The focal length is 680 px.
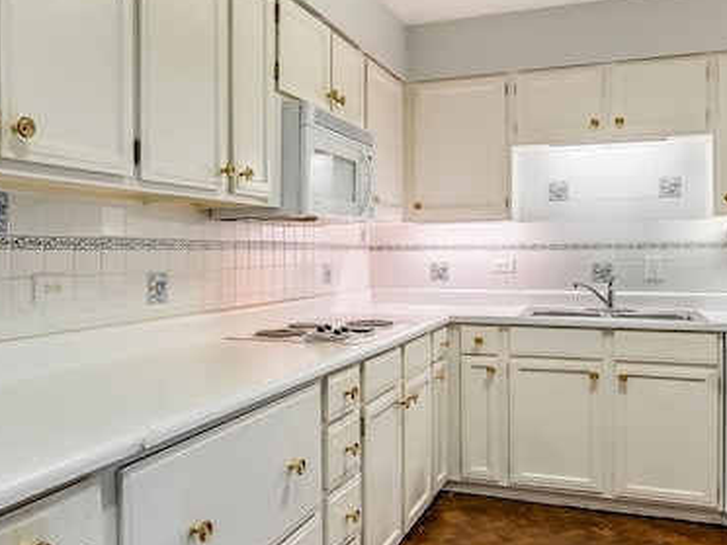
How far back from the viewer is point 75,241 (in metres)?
1.78

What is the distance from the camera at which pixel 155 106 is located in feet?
5.43

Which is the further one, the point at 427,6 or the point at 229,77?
the point at 427,6

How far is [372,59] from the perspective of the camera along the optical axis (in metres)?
3.13

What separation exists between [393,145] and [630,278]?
4.47 feet

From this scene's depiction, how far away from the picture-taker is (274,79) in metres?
2.23

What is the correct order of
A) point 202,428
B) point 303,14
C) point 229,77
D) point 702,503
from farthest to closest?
point 702,503 > point 303,14 > point 229,77 > point 202,428

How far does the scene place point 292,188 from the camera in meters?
2.28

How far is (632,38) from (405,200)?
132 centimetres

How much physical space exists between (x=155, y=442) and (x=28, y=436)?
20 cm

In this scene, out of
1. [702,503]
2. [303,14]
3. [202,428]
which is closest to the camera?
[202,428]

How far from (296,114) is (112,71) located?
86 centimetres

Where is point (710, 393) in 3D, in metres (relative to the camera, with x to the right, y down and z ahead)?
(1.44, 0.50, 2.93)

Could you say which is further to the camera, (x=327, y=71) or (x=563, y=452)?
(x=563, y=452)

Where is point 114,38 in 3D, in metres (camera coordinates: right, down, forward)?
(-0.57, -0.53, 1.51)

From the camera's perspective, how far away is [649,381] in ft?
9.83

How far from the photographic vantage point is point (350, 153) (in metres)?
2.64

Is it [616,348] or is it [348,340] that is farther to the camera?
[616,348]

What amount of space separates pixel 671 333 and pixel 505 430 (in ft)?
2.74

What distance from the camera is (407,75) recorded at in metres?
3.62

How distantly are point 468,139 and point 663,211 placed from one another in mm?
1021

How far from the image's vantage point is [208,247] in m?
2.35

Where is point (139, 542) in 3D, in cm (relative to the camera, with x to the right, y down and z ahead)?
(-39, 47, 118)
